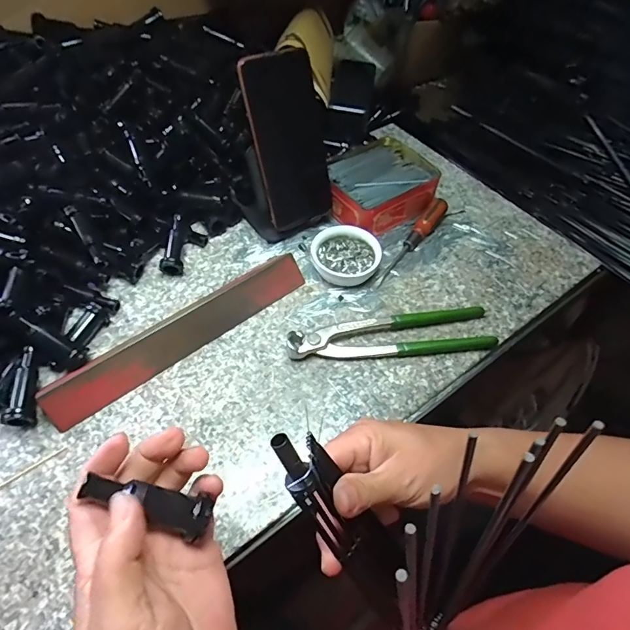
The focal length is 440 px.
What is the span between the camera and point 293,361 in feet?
1.36

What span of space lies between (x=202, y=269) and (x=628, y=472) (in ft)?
1.39

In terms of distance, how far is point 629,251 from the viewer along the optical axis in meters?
0.52

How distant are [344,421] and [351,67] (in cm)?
53.3

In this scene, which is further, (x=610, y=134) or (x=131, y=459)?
(x=610, y=134)

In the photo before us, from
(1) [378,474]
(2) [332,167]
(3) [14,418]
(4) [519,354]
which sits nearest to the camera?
(1) [378,474]

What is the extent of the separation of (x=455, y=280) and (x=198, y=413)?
303 millimetres

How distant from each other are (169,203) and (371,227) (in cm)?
23.0

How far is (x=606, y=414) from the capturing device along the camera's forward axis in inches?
50.04

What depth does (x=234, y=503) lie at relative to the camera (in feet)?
1.11

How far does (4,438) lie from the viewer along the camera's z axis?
36.3 centimetres

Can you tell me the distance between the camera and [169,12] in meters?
0.59

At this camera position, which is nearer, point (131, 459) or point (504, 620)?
point (131, 459)

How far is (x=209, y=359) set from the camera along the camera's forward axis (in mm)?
412

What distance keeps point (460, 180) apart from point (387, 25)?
0.943 ft

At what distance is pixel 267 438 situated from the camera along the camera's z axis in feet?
1.21

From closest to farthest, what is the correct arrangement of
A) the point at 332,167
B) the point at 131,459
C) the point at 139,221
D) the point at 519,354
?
the point at 131,459, the point at 139,221, the point at 332,167, the point at 519,354

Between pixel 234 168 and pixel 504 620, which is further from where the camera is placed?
pixel 234 168

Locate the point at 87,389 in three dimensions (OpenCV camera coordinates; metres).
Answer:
(-0.191, 0.063, 0.371)

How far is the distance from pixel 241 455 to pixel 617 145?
0.59 metres

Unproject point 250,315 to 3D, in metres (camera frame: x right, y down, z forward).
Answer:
(-0.064, 0.001, 0.440)

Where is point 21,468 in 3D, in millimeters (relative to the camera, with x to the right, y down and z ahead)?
(-231, 121, 348)

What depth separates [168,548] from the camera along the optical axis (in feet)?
0.76
